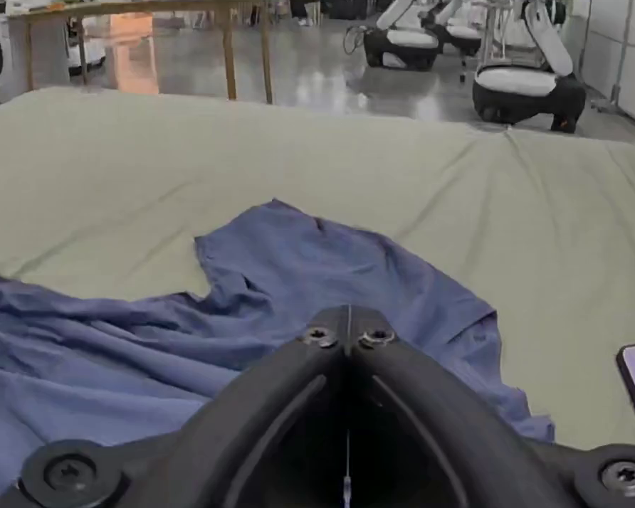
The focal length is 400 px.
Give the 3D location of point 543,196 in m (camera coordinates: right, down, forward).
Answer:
(0.384, -0.081, 0.615)

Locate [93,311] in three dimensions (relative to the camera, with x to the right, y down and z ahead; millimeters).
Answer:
(-240, 75, 403)

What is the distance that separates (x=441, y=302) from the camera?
40.7cm

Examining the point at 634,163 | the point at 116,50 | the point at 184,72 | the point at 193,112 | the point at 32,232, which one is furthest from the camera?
the point at 116,50

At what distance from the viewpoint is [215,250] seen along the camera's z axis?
504 millimetres

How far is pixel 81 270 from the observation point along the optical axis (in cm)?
46.5

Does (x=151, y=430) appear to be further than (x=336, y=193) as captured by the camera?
No

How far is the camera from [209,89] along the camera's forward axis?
3065 mm

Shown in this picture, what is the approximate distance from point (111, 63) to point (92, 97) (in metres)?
3.638

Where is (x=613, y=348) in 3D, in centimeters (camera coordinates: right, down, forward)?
(30.4, 12.2, 35.3)

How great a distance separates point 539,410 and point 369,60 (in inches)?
144.38

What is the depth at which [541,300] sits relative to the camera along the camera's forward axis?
0.424 meters

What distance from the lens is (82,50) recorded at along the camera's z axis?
2.520 m

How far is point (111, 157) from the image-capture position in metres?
0.745

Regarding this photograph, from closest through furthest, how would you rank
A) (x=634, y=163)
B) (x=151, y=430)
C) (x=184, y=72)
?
1. (x=151, y=430)
2. (x=634, y=163)
3. (x=184, y=72)

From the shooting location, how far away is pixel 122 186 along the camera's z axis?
646 mm

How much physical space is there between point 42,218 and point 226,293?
0.362 meters

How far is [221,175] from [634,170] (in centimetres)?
83.5

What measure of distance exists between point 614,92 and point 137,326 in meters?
3.436

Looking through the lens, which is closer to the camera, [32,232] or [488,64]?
[32,232]

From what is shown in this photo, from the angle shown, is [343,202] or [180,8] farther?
[180,8]

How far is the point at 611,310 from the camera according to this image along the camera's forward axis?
0.393 m

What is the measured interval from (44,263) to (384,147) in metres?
0.650
